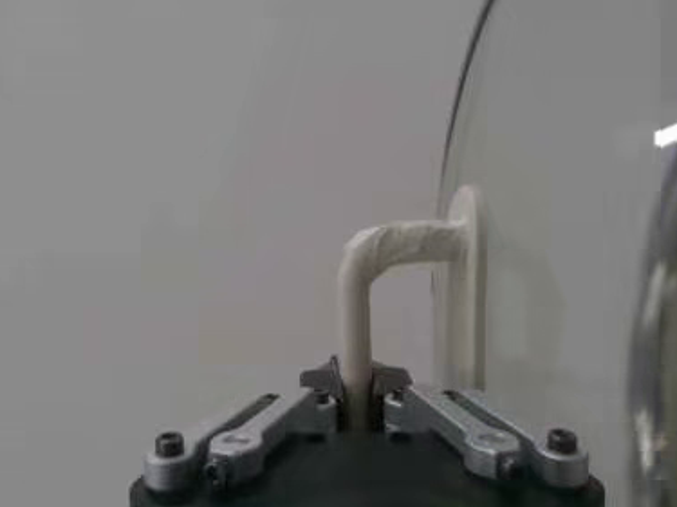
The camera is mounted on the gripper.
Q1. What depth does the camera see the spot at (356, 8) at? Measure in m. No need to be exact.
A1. 0.59

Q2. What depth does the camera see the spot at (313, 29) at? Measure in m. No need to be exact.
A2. 0.59

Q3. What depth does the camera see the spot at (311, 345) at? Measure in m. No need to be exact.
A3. 0.51

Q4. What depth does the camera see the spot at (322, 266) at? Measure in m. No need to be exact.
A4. 0.53

